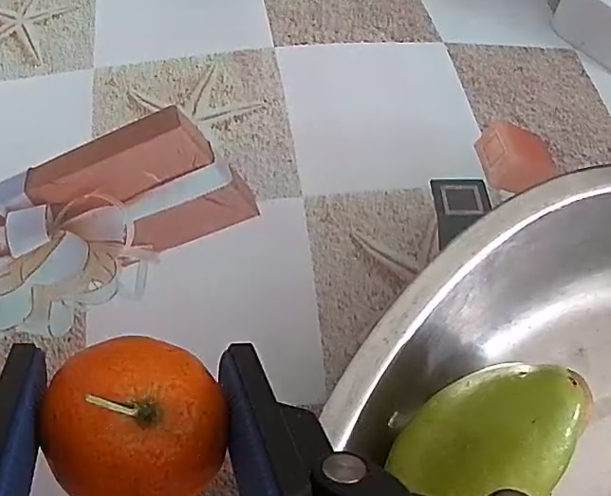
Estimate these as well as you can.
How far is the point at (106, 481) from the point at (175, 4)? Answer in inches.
approx. 7.1 in
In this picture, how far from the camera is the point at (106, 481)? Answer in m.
approx. 0.093 m
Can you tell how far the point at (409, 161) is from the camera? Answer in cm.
approx. 18.7 cm
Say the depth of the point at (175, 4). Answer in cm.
approx. 20.8 cm
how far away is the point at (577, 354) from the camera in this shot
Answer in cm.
approx. 16.6 cm
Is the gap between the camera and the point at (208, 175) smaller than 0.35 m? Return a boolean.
true
